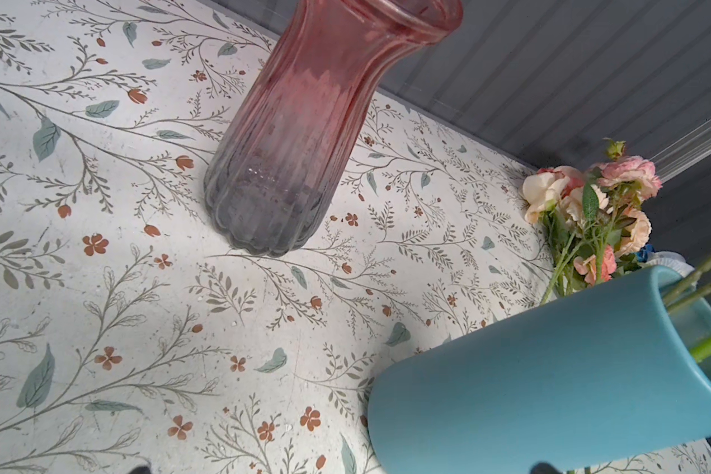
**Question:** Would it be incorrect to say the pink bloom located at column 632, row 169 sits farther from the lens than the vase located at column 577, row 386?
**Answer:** no

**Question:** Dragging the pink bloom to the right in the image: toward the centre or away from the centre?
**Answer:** away from the centre

